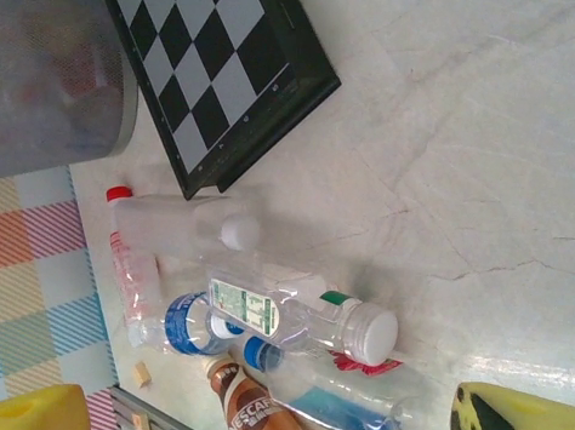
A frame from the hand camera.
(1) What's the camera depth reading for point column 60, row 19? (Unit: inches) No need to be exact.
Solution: 19
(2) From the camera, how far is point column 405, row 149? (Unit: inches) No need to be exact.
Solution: 12
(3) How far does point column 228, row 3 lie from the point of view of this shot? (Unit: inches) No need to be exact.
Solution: 14
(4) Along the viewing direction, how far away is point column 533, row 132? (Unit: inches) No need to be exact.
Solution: 10
